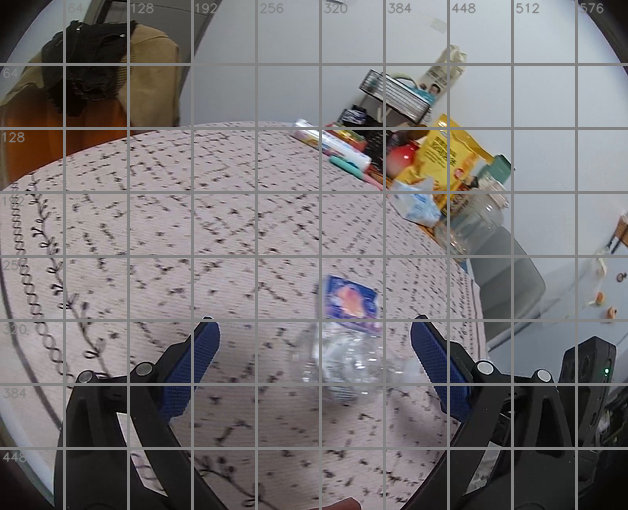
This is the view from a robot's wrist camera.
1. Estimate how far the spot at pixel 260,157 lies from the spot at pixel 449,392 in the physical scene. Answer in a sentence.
Taking depth into account, the spot at pixel 449,392 and the spot at pixel 260,157 are 0.404 meters apart.
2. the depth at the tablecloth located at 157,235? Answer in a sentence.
The distance from the camera to the tablecloth located at 157,235 is 0.189 meters.
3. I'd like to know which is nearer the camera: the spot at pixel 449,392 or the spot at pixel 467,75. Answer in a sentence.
Of the spot at pixel 449,392 and the spot at pixel 467,75, the one in front from the camera's view is the spot at pixel 449,392.
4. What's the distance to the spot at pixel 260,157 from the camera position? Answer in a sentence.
Measured from the camera, the spot at pixel 260,157 is 0.382 meters away.
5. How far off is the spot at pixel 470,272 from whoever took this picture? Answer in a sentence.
Along the camera's viewing axis, the spot at pixel 470,272 is 0.571 meters out.
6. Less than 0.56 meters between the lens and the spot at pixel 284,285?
Yes.
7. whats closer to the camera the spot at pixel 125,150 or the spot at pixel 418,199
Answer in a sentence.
Of the spot at pixel 125,150 and the spot at pixel 418,199, nearest the camera position is the spot at pixel 125,150.
